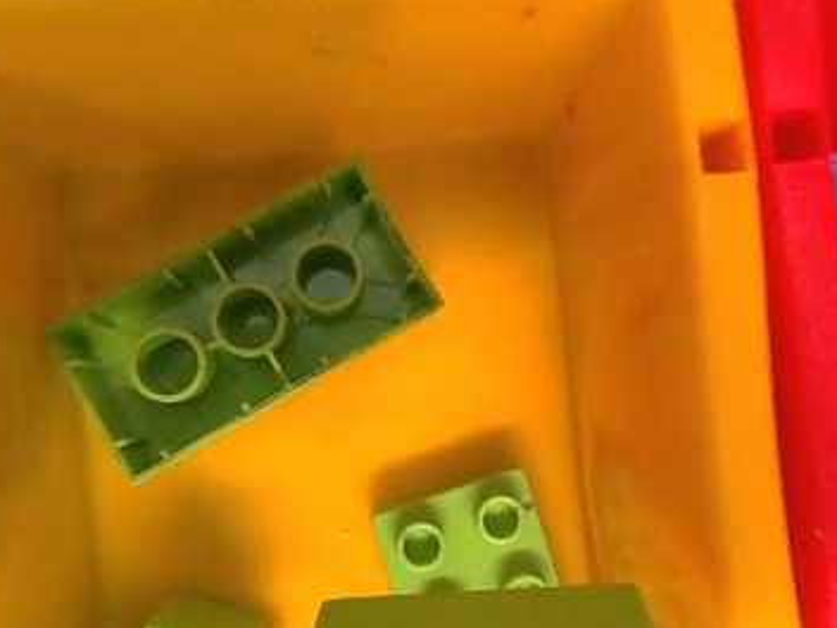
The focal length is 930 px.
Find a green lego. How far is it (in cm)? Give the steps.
Position in the image: (286, 296)
Opposite edges: (90, 406), (395, 231)
Size in pixels = √((395 - 90)² + (406 - 231)²) = 352 px
Real size ≈ 6.1 cm
Depth = focal length × real size / size in pixels = 930 × 6.1 / 352 = 16.1 cm
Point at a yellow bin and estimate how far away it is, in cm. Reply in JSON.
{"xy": [17, 112], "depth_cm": 14.1}
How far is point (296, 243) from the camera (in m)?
0.17
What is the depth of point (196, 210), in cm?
18.3
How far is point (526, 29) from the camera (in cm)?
13.3
